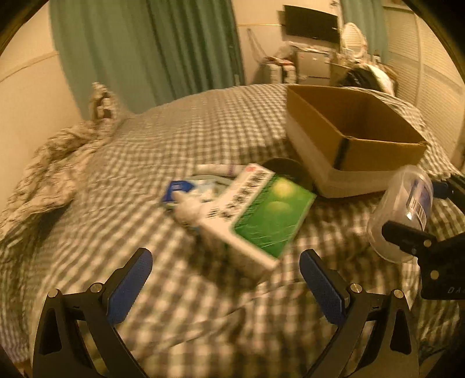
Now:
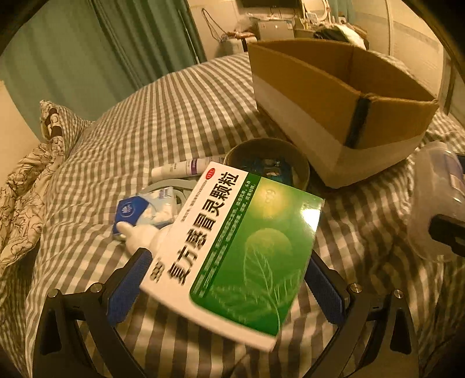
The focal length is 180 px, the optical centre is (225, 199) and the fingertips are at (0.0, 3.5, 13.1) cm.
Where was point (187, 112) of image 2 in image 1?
[229, 128]
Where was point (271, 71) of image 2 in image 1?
[296, 110]
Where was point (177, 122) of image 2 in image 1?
[220, 134]
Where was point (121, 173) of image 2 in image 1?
[169, 163]
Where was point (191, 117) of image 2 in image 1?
[231, 132]
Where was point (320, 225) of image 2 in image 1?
[314, 223]
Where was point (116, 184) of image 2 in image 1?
[164, 170]
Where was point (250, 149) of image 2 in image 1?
[273, 165]
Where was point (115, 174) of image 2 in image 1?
[163, 163]
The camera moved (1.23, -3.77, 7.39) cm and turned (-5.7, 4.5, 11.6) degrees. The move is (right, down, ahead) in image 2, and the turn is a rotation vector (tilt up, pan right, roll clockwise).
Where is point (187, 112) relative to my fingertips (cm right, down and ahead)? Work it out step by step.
In image 1: (229, 128)
Lens distortion: too large to triangulate
Depth: about 29.9 cm
Right of the camera: about -7.0 cm
Down from the camera: about -15.9 cm
Offset = (right, down, depth) - fingertips = (-7.0, -15.9, 29.9) - (0.0, 3.5, 13.1) = (-7.0, -19.4, 16.8) cm
Is that point where the fingertips would close? no
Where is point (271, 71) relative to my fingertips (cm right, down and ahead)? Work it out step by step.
In image 1: (296, 110)
Lens distortion: too large to triangulate
Depth: about 15.1 cm
Right of the camera: about 4.9 cm
Down from the camera: about -13.7 cm
Offset = (right, down, depth) - fingertips = (4.9, -13.7, 15.1) - (0.0, 3.5, 13.1) = (4.9, -17.2, 2.0) cm
Is that point where the fingertips would close? no
